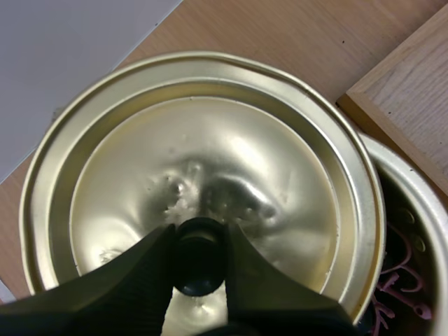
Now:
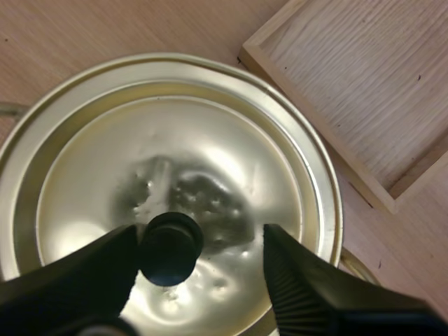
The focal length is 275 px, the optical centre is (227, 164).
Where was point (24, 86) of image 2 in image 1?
hidden
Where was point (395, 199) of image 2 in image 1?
out of view
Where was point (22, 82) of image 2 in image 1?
hidden
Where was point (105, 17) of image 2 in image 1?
hidden
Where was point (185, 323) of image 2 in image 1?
out of view
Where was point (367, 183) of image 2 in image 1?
out of view
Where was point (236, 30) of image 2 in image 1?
[336, 76]
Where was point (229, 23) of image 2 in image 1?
[329, 70]
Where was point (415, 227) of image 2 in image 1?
out of view
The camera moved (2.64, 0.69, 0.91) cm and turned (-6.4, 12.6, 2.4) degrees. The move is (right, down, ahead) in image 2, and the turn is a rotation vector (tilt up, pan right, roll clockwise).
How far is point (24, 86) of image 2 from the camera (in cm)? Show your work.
In image 1: hidden, so can't triangulate
Depth by eye: about 19.4 cm
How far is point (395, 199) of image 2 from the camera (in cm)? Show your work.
In image 1: out of view, so can't triangulate
Depth by eye: about 19.4 cm
